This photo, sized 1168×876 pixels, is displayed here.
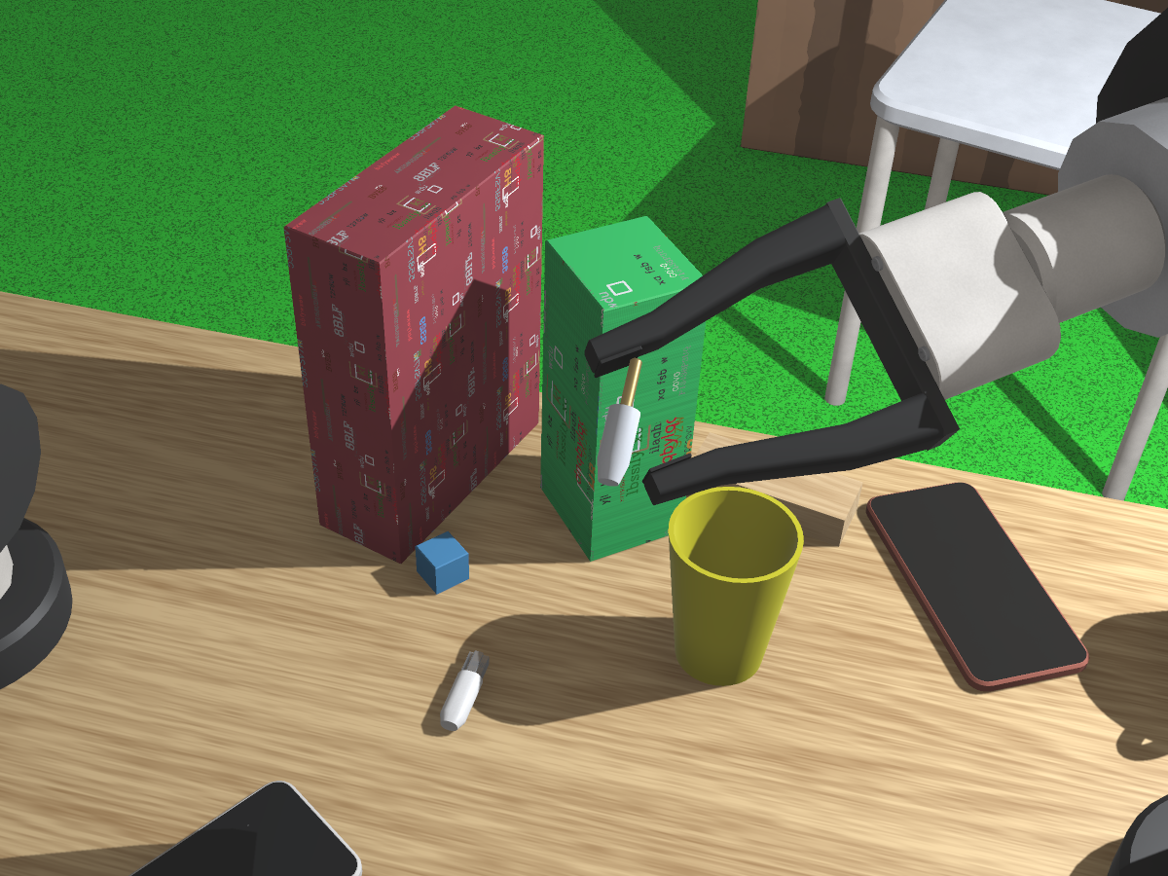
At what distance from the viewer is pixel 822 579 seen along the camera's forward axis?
88.8 cm

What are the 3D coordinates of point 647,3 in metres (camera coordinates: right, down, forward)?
(0.127, -0.869, 2.900)

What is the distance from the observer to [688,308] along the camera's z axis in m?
0.468

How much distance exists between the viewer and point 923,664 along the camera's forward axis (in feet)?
2.757

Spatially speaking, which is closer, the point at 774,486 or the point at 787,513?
the point at 787,513

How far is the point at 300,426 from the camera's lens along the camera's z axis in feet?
3.208

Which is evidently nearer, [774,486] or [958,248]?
[958,248]

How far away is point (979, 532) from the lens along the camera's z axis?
91.2 centimetres

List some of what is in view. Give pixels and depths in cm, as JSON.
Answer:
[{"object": "cup", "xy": [722, 606], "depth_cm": 76.8}, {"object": "box", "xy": [577, 403], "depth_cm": 83.7}]

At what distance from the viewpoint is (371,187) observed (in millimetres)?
792

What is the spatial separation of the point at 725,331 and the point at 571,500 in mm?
1234

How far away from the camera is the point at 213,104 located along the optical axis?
2.535 m

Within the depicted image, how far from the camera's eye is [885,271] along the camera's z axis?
1.562 feet

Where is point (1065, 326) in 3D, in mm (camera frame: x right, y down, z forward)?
(707, -164, 2129)

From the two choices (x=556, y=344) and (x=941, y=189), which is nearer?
(x=556, y=344)

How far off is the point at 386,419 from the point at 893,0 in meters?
1.698

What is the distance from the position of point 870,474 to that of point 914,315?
503mm

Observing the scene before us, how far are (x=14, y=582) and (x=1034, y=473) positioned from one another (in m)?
1.401
